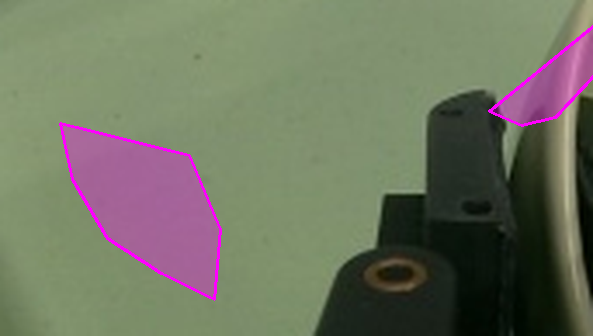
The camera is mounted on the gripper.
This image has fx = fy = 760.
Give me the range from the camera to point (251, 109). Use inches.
6.4

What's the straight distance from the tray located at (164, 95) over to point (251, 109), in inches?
0.7

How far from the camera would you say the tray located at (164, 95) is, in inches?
6.3

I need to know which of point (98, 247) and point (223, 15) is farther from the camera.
point (223, 15)

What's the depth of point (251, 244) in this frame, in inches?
5.9

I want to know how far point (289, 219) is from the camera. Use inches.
6.0

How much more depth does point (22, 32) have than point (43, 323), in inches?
0.8

